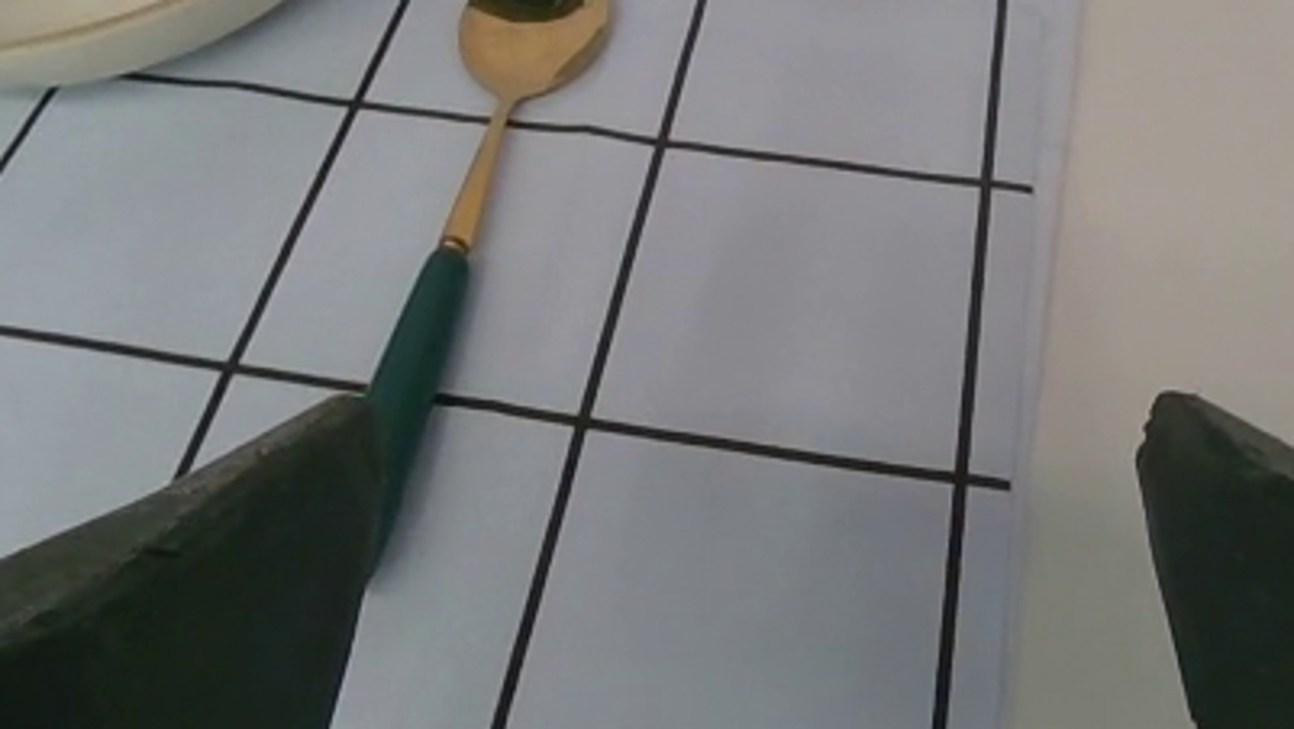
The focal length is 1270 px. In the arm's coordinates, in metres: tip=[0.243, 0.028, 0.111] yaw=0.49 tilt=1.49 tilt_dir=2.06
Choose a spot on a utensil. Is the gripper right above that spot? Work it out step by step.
Utensil: pixel (530, 33)
Where the gripper would land: (777, 693)
Offset right in the picture ≈ -0.064 m
Offset up in the picture ≈ 0.171 m
Picture right, in the arm's axes = (cos(yaw), sin(yaw)) = (cos(0.49), sin(0.49)) = (0.882, 0.471)
Picture up, in the arm's axes = (-sin(yaw), cos(yaw)) = (-0.471, 0.882)
Move = offset right * picture right + offset up * picture up = -0.064 * (0.882, 0.471) + 0.171 * (-0.471, 0.882) = (-0.137, 0.121) m
New position = tip + move = (0.243, 0.028) + (-0.137, 0.121) = (0.106, 0.149) m
Length of the move = sqrt((-0.137)^2 + 0.121^2) = 0.183 m
Lined up (within 0.02 m)? 0.183 >= 0.02, so no
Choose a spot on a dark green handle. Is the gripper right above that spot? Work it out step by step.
Dark green handle: pixel (411, 366)
Where the gripper would land: (777, 693)
Offset right in the picture ≈ -0.081 m
Offset up in the picture ≈ 0.071 m
Picture right, in the arm's axes = (cos(yaw), sin(yaw)) = (cos(0.49), sin(0.49)) = (0.882, 0.471)
Picture up, in the arm's axes = (-sin(yaw), cos(yaw)) = (-0.471, 0.882)
Move = offset right * picture right + offset up * picture up = -0.081 * (0.882, 0.471) + 0.071 * (-0.471, 0.882) = (-0.105, 0.024) m
New position = tip + move = (0.243, 0.028) + (-0.105, 0.024) = (0.138, 0.052) m
Length of the move = sqrt((-0.105)^2 + 0.024^2) = 0.108 m
Lined up (within 0.02 m)? 0.108 >= 0.02, so no
